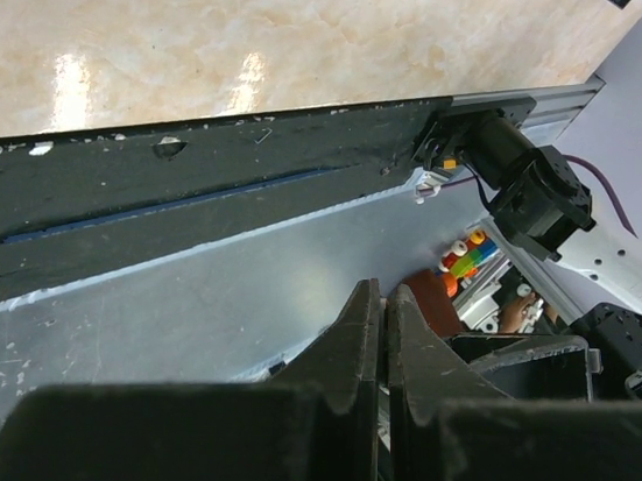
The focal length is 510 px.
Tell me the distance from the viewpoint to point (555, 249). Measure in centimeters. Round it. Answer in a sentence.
Its depth is about 46cm.
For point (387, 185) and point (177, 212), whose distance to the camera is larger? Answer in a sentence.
I'd go with point (387, 185).
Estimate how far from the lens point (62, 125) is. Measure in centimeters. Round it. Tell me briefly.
Around 25cm.
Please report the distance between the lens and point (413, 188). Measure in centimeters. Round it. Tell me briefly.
56cm or so.
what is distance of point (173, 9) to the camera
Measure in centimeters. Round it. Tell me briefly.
23cm, roughly.
